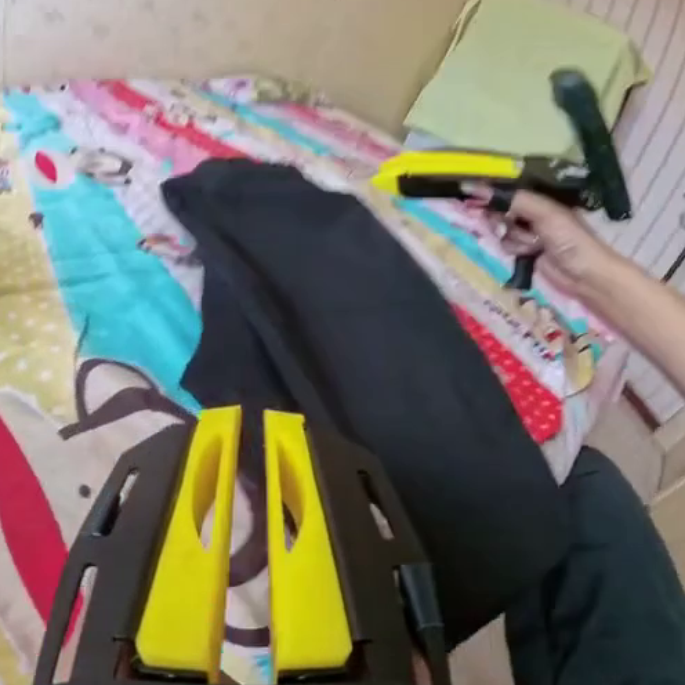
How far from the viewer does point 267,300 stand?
30.2 centimetres

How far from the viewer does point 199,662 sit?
0.047m

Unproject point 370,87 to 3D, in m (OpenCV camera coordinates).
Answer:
(0.193, -1.240, 1.741)

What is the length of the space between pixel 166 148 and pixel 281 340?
0.597 meters

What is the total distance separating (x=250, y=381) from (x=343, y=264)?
0.579ft

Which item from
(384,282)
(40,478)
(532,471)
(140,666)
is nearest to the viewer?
(140,666)

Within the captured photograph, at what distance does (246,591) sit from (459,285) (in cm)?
51.1

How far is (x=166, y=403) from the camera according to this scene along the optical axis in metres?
0.233

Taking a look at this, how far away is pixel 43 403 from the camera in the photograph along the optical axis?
19.4 cm

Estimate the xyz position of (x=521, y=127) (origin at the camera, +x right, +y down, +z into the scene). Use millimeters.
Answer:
(914, -1074, 1743)

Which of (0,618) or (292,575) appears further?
(0,618)

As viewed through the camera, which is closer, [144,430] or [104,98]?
[144,430]

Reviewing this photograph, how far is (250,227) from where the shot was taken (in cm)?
38.9

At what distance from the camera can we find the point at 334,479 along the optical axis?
93 millimetres

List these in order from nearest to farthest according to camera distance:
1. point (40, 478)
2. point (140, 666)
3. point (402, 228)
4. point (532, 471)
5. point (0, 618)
point (140, 666) < point (0, 618) < point (40, 478) < point (532, 471) < point (402, 228)

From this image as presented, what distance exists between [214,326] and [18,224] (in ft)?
0.908

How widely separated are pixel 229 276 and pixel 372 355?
128mm

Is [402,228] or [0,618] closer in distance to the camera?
[0,618]

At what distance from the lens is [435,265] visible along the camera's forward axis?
59.8 centimetres

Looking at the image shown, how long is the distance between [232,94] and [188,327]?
1255 millimetres

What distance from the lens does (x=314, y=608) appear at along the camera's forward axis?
0.061 metres

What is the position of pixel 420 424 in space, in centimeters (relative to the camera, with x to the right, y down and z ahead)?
(5.7, 5.7, 27.8)

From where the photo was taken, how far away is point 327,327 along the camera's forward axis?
1.049ft
